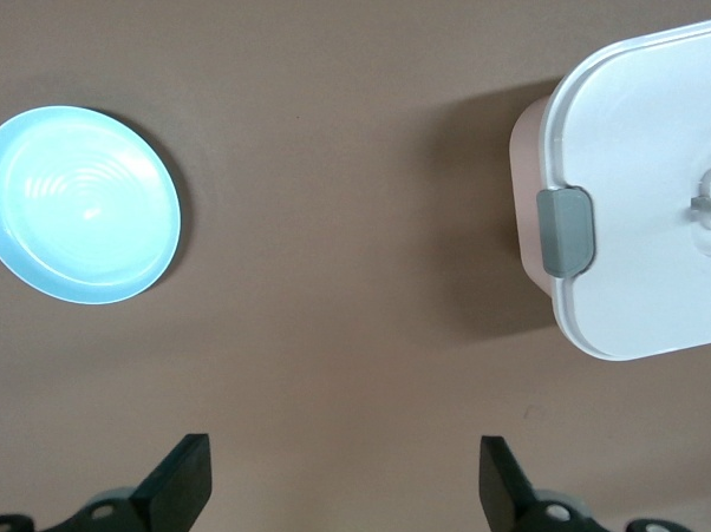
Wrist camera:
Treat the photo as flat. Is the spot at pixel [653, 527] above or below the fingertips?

Below.

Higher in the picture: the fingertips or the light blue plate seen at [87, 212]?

The light blue plate seen at [87, 212].

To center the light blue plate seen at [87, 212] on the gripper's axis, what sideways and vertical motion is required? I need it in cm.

Left by 26.7 centimeters, up by 11.1 centimeters.

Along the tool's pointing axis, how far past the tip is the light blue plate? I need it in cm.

Approx. 28.6 centimeters.

